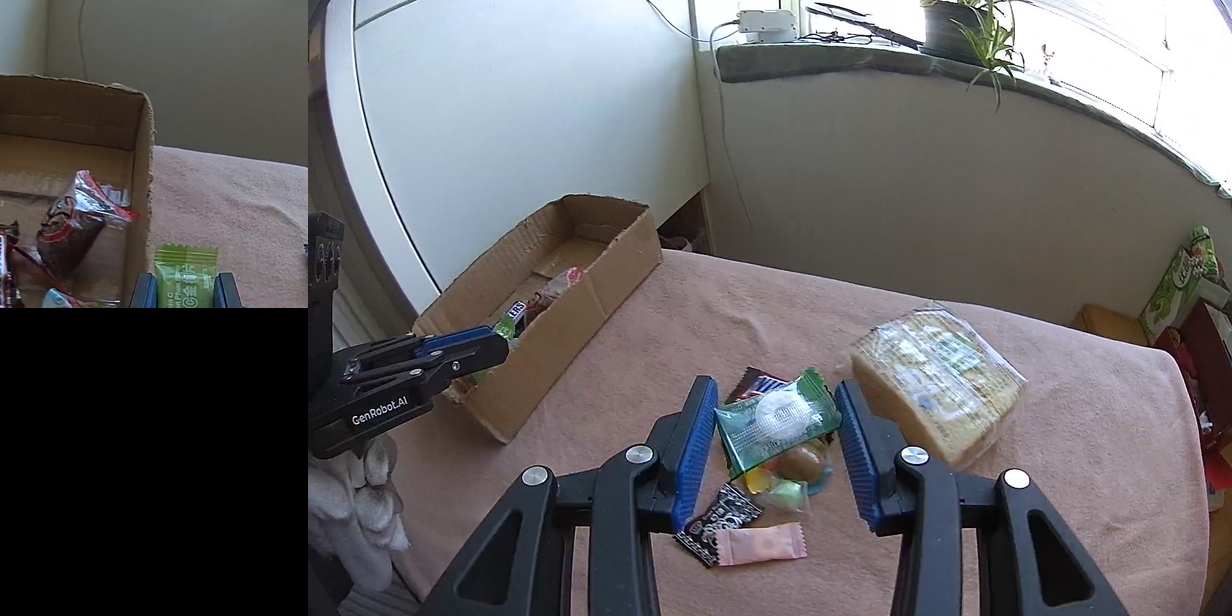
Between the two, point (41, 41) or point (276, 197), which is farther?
point (41, 41)

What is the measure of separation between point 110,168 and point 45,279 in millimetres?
119

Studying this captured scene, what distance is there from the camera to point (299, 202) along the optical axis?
299 mm

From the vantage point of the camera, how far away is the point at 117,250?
0.22 metres

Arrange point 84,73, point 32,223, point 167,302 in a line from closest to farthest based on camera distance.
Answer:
point 167,302 < point 32,223 < point 84,73

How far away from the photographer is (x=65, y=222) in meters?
0.18

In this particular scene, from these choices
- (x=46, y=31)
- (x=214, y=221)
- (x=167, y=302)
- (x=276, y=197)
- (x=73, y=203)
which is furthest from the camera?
(x=46, y=31)

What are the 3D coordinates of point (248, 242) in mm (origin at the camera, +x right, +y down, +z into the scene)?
(74, 69, 251)

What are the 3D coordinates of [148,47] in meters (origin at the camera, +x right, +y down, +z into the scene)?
(-0.014, -0.217, 0.666)

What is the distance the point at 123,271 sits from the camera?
0.21m

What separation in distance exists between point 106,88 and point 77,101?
2.9cm

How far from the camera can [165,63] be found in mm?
686

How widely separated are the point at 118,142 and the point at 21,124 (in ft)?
0.31

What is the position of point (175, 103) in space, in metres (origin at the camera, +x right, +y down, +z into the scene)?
(0.045, -0.112, 0.738)

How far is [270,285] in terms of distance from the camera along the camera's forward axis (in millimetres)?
220

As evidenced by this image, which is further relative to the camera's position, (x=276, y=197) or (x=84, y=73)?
(x=84, y=73)

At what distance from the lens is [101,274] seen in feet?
0.68

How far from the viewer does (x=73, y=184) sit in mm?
210

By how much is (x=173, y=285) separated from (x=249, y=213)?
0.18 metres

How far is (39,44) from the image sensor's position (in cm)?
61.6

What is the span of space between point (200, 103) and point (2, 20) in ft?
1.50

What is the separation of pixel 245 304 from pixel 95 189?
0.417ft

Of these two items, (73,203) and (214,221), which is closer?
(73,203)
